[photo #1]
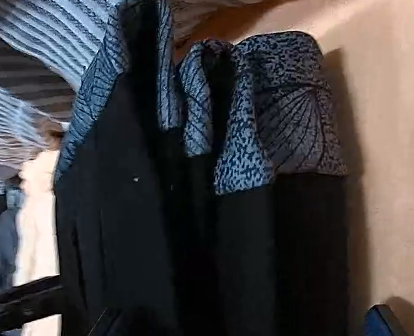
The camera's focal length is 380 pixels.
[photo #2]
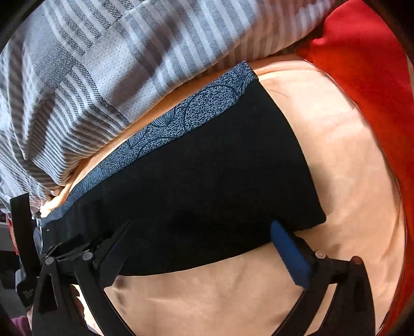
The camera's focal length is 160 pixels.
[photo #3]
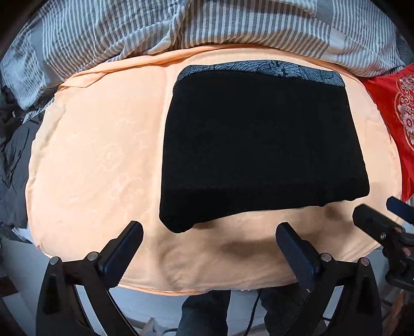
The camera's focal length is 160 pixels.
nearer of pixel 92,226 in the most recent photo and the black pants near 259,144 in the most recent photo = The black pants near 259,144 in the most recent photo.
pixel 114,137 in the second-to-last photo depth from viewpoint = 225 mm.
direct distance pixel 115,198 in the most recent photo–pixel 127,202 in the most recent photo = 23 mm.
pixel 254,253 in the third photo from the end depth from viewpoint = 95 mm.
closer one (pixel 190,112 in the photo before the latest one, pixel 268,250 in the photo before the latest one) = Pixel 268,250 in the photo before the latest one.
